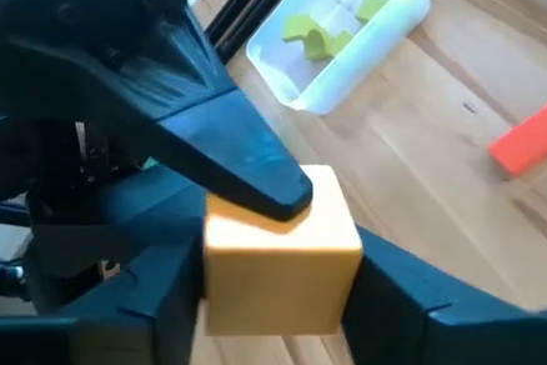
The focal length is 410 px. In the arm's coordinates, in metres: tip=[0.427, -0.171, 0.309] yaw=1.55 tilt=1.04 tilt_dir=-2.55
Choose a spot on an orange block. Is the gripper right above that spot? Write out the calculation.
Orange block: pixel (281, 264)
Spot straight below the gripper: (524, 305)
Offset right in the image ≈ 0.018 m, after correcting for the viewing angle (in raw pixels, the point is left of the landing spot)
Offset up in the image ≈ -0.014 m, after correcting for the viewing angle (in raw pixels, the point is above the landing spot)
Image right, in the arm's axes = (cos(yaw), sin(yaw)) = (cos(1.55), sin(1.55)) = (0.021, 1.000)
Image up, in the arm's axes = (-sin(yaw), cos(yaw)) = (-1.000, 0.021)
Move = offset right × image right + offset up × image up = 0.018 × (0.021, 1.000) + (-0.014) × (-1.000, 0.021) = (0.014, 0.018) m
Goal = tip + move = (0.427, -0.171) + (0.014, 0.018) = (0.441, -0.153) m
Length of the move = √(0.014² + 0.018²) = 0.023 m
Lined up (within 0.02 m)? 0.023 ≥ 0.02, so no
